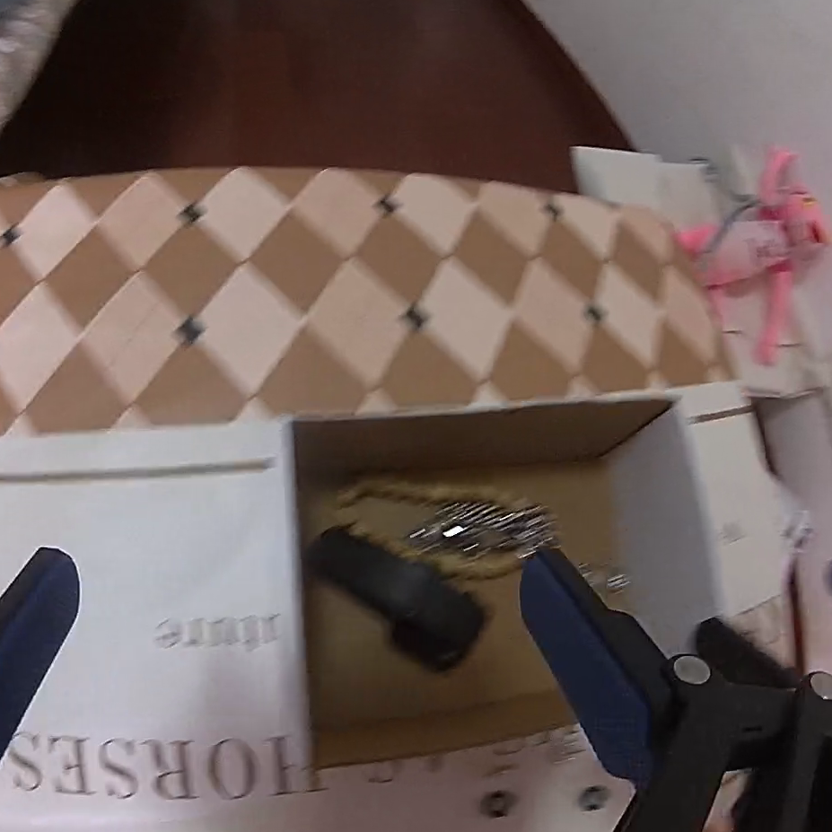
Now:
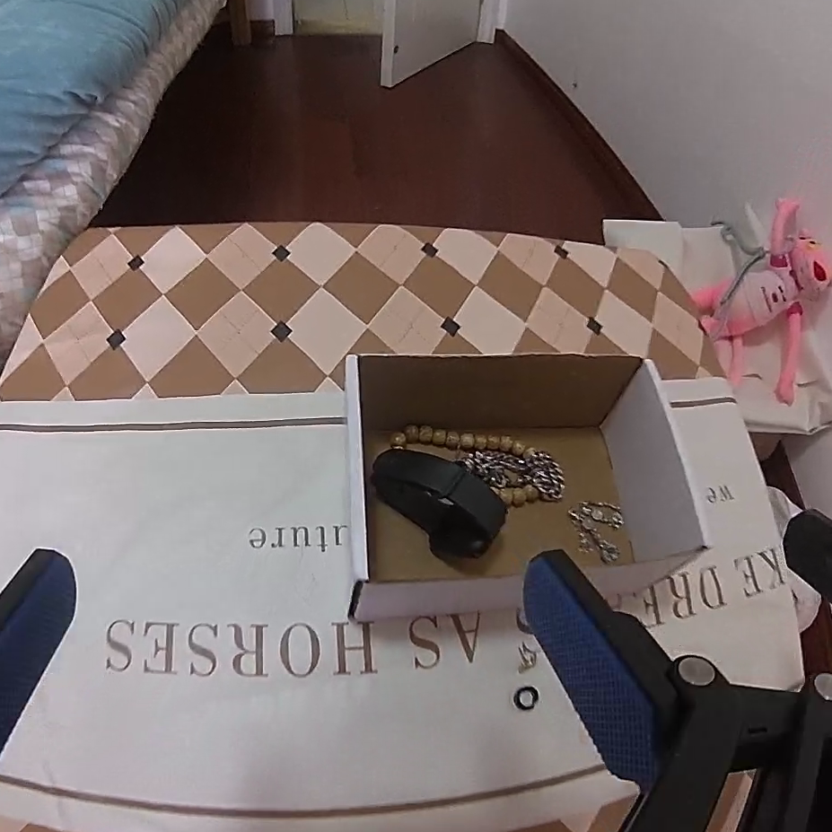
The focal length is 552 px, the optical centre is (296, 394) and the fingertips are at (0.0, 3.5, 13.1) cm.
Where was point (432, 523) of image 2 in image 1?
[389, 613]
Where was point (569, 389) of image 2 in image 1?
[572, 431]
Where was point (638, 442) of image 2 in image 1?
[653, 492]
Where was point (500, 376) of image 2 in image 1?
[485, 426]
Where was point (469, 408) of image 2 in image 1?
[441, 456]
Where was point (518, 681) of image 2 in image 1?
[490, 786]
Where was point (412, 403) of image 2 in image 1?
[366, 451]
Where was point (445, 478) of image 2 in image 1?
[409, 584]
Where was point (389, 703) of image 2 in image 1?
[339, 821]
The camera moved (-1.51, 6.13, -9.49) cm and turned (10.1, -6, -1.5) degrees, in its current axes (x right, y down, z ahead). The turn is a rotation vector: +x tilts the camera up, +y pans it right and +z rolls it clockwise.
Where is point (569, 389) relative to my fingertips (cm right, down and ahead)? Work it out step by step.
In image 1: (572, 431)
Lens distortion: significant, but it mostly cancels in the depth
Corrected for the turn = (572, 431) rotated by (-10.1, 6, 1.5) degrees = (656, 545)
Parallax in y = 545 - 389 = 156 px
Pixels from centre = 545 - 394 = 151 px
Depth = (focal length * move down - pixels from centre * move ahead) / parallax = (552 * 6.13 - 151 * (-9.49)) / 156 = (3383.76 - (-1432.99)) / 156 = 4816.75 / 156 = 30.9 cm
Right of the camera ≈ 16.8 cm
Down from the camera ≈ -0.3 cm
Offset = (right, down, depth) - fingertips = (16.8, -0.3, 30.9) - (0.0, 3.5, 13.1) = (16.8, -3.8, 17.8) cm
Would closing now pinch that exact spot? no
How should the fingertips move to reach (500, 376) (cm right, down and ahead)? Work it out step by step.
In image 1: (485, 426)
Lens distortion: small
Corrected for the turn = (485, 426) rotated by (-10.1, 6, 1.5) degrees = (556, 536)
Parallax in y = 536 - 376 = 160 px
Pixels from centre = 536 - 394 = 142 px
Depth = (focal length * move down - pixels from centre * move ahead) / parallax = (552 * 6.13 - 142 * (-9.49)) / 160 = (3383.76 - (-1347.58)) / 160 = 4731.34 / 160 = 29.6 cm
Right of the camera ≈ 11.5 cm
Down from the camera ≈ -1.0 cm
Offset = (right, down, depth) - fingertips = (11.5, -1.0, 29.6) - (0.0, 3.5, 13.1) = (11.5, -4.5, 16.5) cm
Would closing now pinch that exact spot? no
